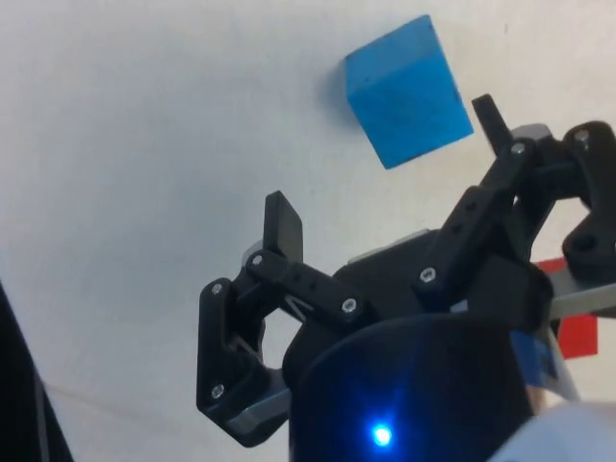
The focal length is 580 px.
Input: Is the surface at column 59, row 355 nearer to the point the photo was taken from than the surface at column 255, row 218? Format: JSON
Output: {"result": false}
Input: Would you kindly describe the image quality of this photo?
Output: Slightly soft and hazy, but bright.
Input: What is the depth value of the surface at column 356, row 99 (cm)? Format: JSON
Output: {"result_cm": 28.8}
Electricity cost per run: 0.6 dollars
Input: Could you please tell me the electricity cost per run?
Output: The electricity cost per run is 0.6 dollars.
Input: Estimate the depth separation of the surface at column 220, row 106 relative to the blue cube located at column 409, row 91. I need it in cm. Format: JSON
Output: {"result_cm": 6.8}
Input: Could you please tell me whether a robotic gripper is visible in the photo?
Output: Yes, it is.
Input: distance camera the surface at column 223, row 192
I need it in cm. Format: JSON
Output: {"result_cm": 39.1}
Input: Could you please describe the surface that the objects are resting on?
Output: The objects are resting on a plain, whitish surface.
